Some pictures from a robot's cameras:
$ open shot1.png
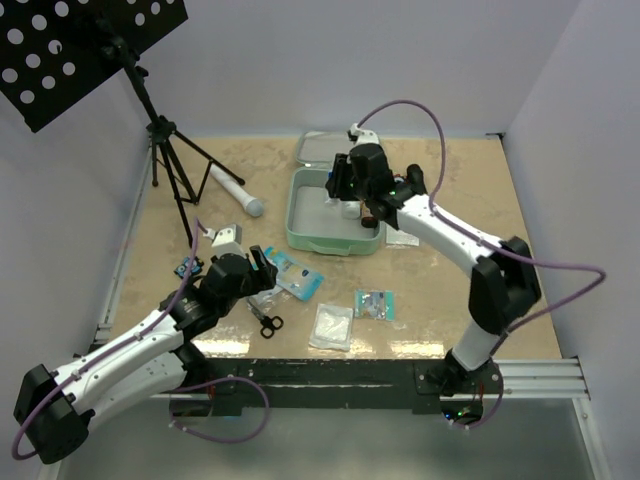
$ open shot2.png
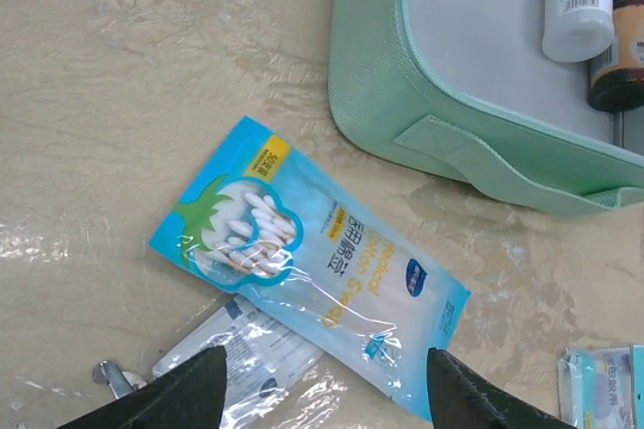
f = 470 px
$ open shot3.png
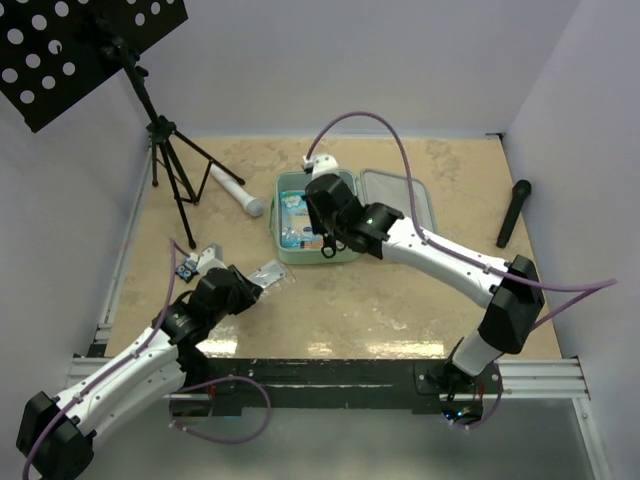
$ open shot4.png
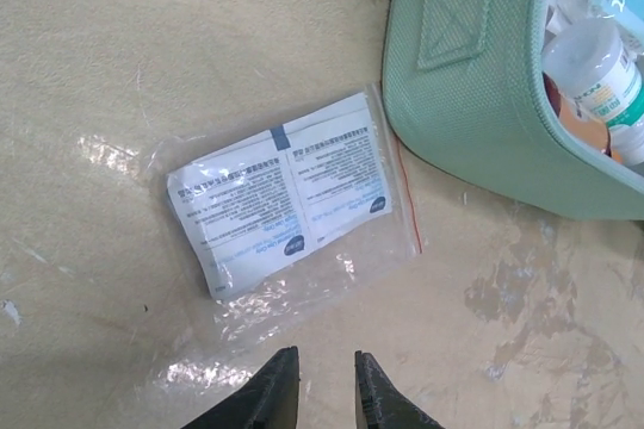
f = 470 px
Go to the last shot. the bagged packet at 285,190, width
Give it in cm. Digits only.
8.1

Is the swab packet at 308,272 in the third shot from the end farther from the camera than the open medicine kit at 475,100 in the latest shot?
yes

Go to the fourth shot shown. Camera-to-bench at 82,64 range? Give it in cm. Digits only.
15.0

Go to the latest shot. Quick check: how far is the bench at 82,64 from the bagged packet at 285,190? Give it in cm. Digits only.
7.9

